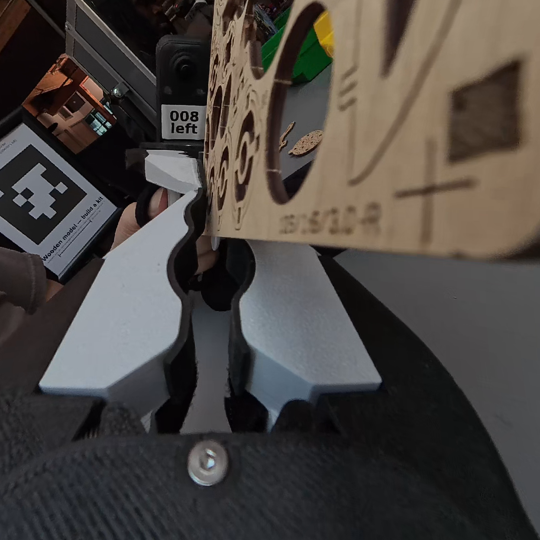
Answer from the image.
If I'm looking through this camera, how far away is the wooden disc near (x=305, y=143)? Answer in centimeters. Just the number.
40.7
What distance is the spot at pixel (x=53, y=154) from the camera at? Answer in centimeters. Just the number.
65.2
Where along the depth axis is the spot at pixel (x=168, y=64), counting from the camera? Answer in centimeters. Just the number.
23.7
What's the distance to the spot at pixel (x=176, y=296) from the camera position? Answer in centimeters. Just the number.
8.2
Please report the distance between the lens and the spot at pixel (x=57, y=370). Answer in centimeters. Just the number.
6.5
Does the spot at pixel (x=249, y=329) lie beyond 10 cm of the camera?
nope
Tell me the distance between the wooden disc near (x=305, y=143) and the spot at pixel (x=57, y=370). Answer in centimeters. Just the number.
39.1
